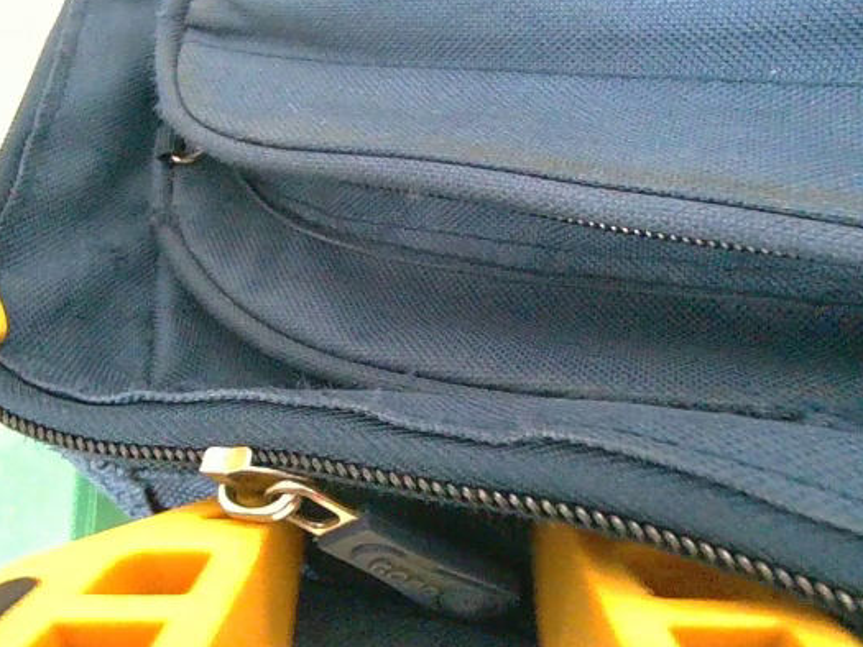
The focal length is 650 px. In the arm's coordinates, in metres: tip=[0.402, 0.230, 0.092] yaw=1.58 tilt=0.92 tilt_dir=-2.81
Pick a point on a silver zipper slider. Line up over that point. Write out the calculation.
Silver zipper slider: pixel (438, 573)
Going straight down, the gripper lands at: (418, 508)
Gap right in the picture ≈ 0.006 m
Gap up in the picture ≈ -0.009 m
Picture right, in the arm's axes = (cos(yaw), sin(yaw)) = (cos(1.58), sin(1.58)) = (-0.009, 1.000)
Picture up, in the arm's axes = (-sin(yaw), cos(yaw)) = (-1.000, -0.009)
Move = gap right * picture right + gap up * picture up = 0.006 * (-0.009, 1.000) + (-0.009) * (-1.000, -0.009) = (0.009, 0.006) m
New position = tip + move = (0.402, 0.230) + (0.009, 0.006) = (0.411, 0.236) m
Length of the move = sqrt(0.009^2 + 0.006^2) = 0.011 m
Already lined up (within 0.02 m)? 0.011 < 0.02, so yes
